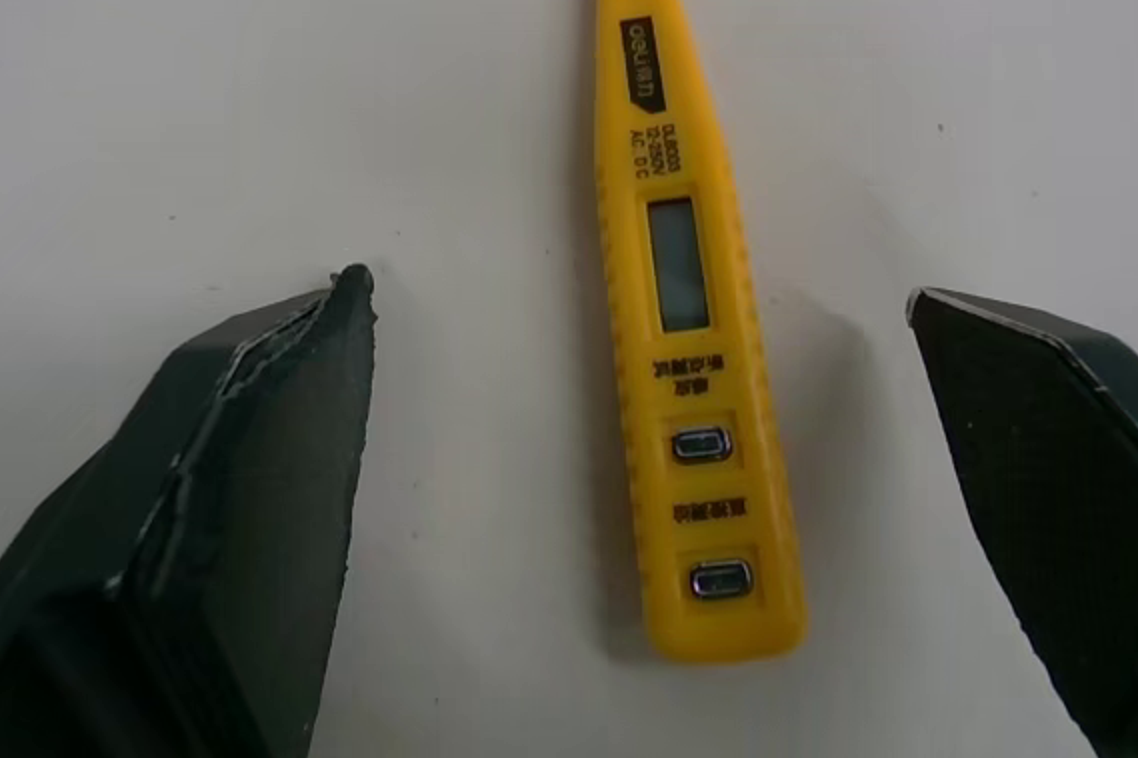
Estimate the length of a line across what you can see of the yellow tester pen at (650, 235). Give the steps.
Actual span ~ 1.7 cm
Edges: (603, 242), (738, 223)
Span in the image = sqrt((738 - 603)**2 + (242 - 223)**2) = 136 px
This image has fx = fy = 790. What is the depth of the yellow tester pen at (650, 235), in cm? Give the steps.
Distance = focal length * actual span / span in the image = 790 * 1.7 / 136 = 9.9 cm
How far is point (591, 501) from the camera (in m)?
0.097
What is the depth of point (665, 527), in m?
0.089
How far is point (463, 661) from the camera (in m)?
0.092
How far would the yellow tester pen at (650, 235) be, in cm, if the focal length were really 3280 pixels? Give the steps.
Distance = focal length * actual span / span in the image = 3280 * 1.7 / 136 = 41.0 cm
